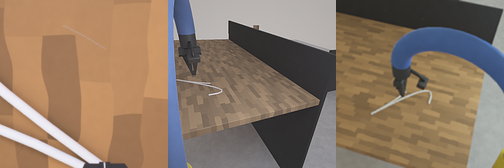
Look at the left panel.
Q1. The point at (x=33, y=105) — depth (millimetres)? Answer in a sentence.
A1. In this image, the depth of the point at (x=33, y=105) is roughly 173 mm.

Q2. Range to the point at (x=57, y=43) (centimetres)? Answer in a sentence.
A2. From the viewpoint of this photo, the point at (x=57, y=43) is 15.8 cm away.

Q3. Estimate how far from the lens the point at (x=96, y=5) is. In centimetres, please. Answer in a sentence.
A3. The point at (x=96, y=5) appears at a camera distance of 15.0 cm.

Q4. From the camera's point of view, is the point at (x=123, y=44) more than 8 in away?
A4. No

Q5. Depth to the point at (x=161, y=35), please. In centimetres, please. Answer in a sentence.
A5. From where the picture was taken, the point at (x=161, y=35) is about 15.3 cm away.

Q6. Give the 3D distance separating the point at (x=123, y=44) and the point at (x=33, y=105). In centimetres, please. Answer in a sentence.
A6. The point at (x=123, y=44) and the point at (x=33, y=105) sit about 7.0 cm from each other.

